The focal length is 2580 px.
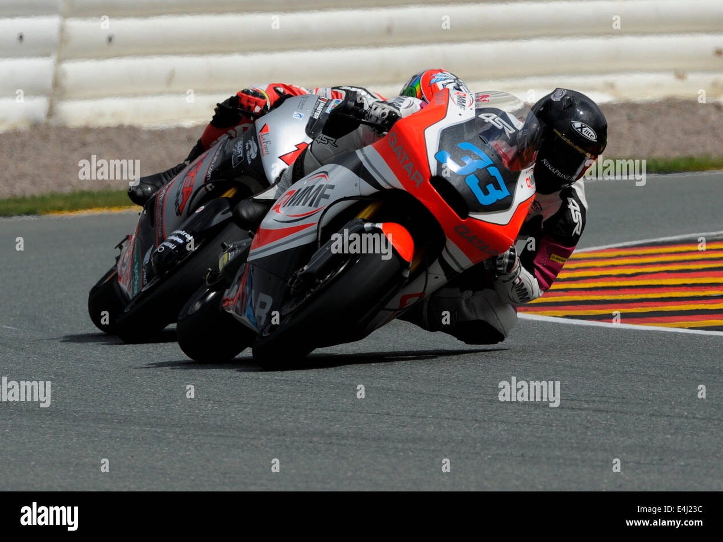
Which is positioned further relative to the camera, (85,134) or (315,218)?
(85,134)

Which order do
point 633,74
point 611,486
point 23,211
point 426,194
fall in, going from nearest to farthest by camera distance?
point 611,486 < point 426,194 < point 23,211 < point 633,74

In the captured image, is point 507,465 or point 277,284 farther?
point 277,284

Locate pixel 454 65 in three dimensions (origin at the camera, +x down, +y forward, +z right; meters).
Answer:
(-2.42, 30.41, 1.09)

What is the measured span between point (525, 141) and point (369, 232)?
2.78ft

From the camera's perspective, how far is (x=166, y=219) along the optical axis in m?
13.9

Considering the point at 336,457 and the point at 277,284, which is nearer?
the point at 336,457

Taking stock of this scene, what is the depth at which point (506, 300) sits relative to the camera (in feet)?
39.8

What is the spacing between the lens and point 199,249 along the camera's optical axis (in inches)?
508

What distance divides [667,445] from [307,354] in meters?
2.76

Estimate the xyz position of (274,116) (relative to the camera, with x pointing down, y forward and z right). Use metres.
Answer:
(-0.80, 13.29, -0.45)

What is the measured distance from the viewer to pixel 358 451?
8.59 meters

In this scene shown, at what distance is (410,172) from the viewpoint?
34.4 ft

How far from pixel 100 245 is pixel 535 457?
566 inches

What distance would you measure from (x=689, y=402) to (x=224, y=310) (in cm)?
280

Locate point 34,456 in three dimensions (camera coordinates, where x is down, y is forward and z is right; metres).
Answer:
(0.63, 8.75, -1.11)

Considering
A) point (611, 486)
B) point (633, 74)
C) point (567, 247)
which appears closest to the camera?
point (611, 486)

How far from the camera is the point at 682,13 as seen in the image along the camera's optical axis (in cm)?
3117

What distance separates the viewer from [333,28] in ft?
97.5

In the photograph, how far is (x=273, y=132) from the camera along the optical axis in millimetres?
13148

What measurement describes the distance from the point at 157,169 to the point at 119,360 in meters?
15.9

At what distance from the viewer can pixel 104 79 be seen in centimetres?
2878

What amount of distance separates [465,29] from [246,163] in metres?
17.5
